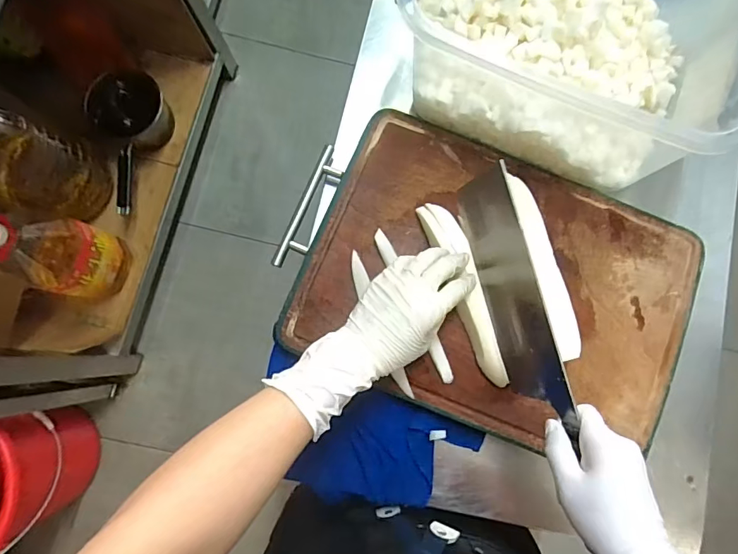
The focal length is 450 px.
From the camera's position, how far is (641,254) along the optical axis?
1.589 ft

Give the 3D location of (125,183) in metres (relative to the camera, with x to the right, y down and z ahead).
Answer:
(-0.575, -0.223, 1.158)

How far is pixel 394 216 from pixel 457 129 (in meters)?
0.13

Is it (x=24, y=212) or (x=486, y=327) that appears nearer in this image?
(x=486, y=327)

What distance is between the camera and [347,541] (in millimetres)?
432

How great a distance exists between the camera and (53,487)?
40.14 inches

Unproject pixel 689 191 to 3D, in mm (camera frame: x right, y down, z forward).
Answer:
(400, -106, 526)

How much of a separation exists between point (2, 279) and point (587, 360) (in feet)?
3.78

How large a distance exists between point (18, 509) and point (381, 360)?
0.92 metres

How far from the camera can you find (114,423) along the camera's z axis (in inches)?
48.28

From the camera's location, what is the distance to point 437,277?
409 millimetres

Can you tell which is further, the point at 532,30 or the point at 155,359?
the point at 155,359

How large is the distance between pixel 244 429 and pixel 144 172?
1.08 meters

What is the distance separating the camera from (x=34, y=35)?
1199 mm

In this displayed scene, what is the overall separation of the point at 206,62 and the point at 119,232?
50.8cm

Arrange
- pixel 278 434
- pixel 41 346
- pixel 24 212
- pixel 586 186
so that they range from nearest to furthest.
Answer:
pixel 278 434
pixel 586 186
pixel 41 346
pixel 24 212

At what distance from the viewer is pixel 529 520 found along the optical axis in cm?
46.9

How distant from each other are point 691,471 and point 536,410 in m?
0.20

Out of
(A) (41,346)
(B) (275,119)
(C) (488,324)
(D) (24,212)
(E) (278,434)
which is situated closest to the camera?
(E) (278,434)

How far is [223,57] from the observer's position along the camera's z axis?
1302 millimetres

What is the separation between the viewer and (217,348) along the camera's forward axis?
1.29 meters

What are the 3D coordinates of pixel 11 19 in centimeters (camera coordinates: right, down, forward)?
(-81.2, -59.1, 114.0)

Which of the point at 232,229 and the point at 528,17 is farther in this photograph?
the point at 232,229
